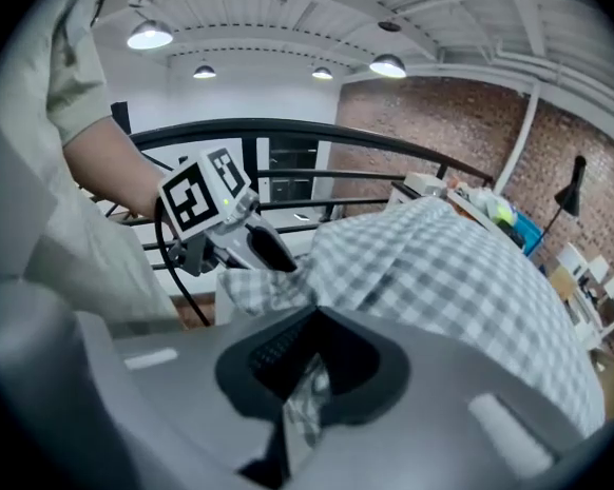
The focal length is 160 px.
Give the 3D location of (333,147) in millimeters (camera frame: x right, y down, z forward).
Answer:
(1047, -3914, 5610)

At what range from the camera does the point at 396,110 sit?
2.58m

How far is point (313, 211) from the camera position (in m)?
6.08

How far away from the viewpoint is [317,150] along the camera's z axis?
5802 mm

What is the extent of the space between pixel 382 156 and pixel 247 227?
436.3 cm

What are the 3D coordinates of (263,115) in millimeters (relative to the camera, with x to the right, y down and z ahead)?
(-1519, -4239, 4221)

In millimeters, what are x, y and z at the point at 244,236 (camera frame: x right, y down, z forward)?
(-74, -9, 181)

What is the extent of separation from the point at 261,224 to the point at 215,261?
0.257 feet

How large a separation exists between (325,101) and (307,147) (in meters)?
1.87

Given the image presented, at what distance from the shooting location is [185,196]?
12.3 centimetres

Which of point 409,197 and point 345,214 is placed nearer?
point 409,197

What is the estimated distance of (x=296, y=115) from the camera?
4.55 m

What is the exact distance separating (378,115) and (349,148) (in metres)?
1.59

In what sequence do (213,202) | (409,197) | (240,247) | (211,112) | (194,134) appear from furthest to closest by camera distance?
1. (211,112)
2. (409,197)
3. (194,134)
4. (240,247)
5. (213,202)

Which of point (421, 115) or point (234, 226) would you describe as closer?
point (234, 226)

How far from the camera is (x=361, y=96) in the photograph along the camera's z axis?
346.7 cm

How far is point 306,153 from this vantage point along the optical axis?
5771 mm

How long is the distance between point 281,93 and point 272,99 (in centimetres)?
35.3

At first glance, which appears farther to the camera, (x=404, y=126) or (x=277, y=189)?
(x=277, y=189)

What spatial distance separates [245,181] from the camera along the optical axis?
0.18 m

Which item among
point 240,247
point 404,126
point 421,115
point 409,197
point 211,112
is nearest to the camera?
point 240,247

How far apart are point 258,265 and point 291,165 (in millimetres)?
6637

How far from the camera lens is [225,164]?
0.15 metres
